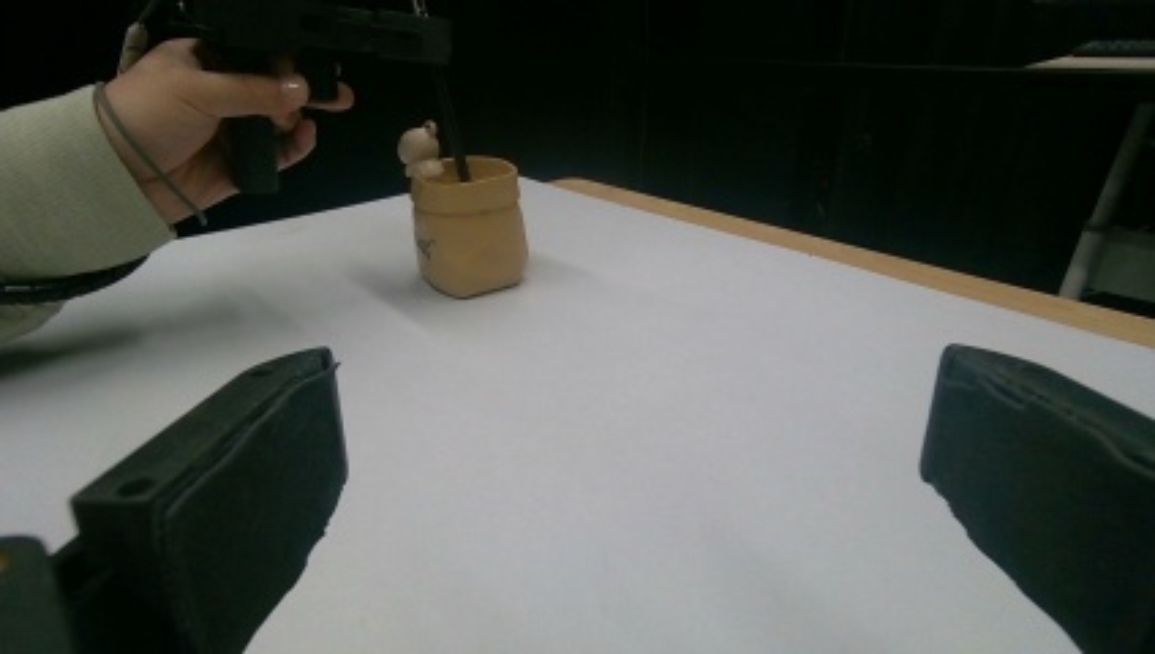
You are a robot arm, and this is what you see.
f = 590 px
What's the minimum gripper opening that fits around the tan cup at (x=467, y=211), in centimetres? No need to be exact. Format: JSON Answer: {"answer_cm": 7}
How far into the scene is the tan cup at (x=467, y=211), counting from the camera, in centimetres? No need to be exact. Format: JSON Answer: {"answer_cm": 36}
